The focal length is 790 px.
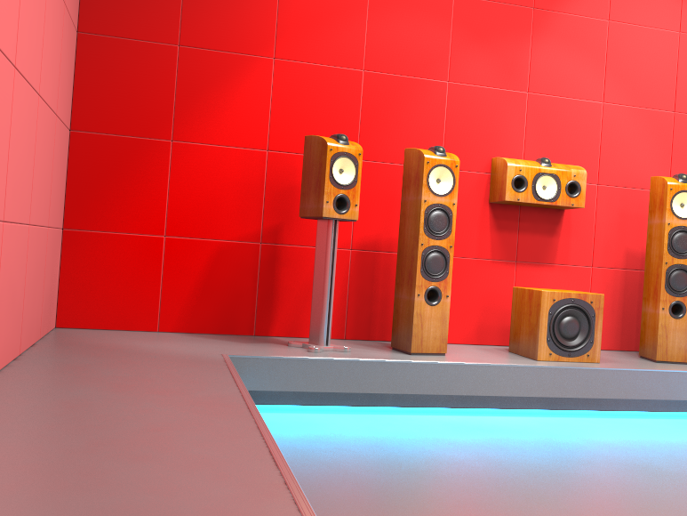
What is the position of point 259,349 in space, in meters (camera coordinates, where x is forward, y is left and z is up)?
(3.74, 0.39, -0.43)

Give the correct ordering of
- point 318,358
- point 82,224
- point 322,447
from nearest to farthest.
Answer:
point 322,447 < point 318,358 < point 82,224

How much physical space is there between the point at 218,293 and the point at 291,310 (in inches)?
16.0

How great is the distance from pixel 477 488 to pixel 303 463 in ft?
1.97

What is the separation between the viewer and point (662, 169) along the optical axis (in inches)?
189

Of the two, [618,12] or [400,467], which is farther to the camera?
[618,12]

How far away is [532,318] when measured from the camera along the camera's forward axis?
13.3 ft

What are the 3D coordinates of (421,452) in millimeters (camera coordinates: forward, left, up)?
(2965, -295, -731)

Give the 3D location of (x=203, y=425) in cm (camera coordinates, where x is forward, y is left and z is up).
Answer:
(209, 37, -44)

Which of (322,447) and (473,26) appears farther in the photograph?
(473,26)

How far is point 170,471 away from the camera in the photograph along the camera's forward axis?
5.44 ft

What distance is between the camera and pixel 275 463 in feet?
5.77

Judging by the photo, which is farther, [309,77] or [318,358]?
[309,77]

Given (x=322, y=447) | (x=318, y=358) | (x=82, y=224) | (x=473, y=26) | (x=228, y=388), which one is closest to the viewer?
(x=228, y=388)

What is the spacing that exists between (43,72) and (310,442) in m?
1.78

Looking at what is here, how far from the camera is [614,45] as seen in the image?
15.4 ft

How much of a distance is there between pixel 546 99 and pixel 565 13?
532 millimetres

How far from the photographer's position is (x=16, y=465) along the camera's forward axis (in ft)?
5.36

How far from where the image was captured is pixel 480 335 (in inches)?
179

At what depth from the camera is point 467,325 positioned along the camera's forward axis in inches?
179

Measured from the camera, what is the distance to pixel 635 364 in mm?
4112

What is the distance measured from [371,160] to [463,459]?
2.00 metres

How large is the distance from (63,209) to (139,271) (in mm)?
482
